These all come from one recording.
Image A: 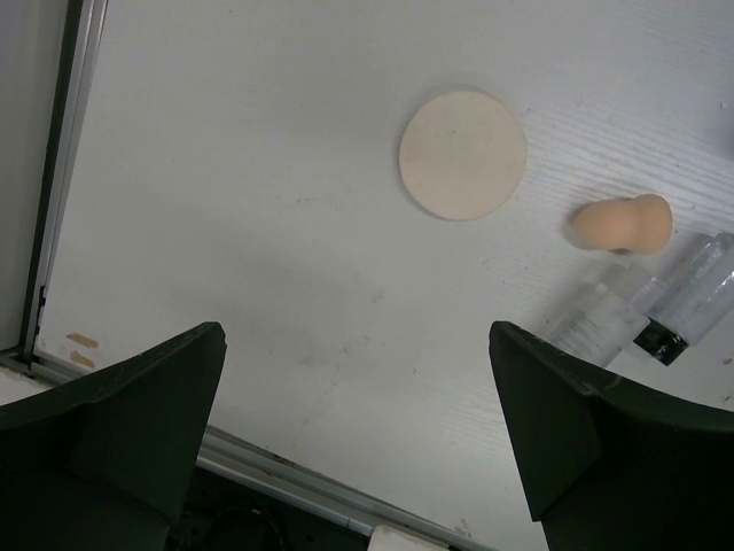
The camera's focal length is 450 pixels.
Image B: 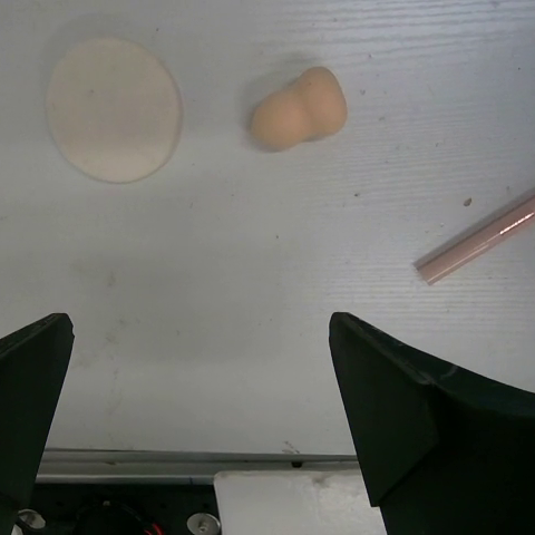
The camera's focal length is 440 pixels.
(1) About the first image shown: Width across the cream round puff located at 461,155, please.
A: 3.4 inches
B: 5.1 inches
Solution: A
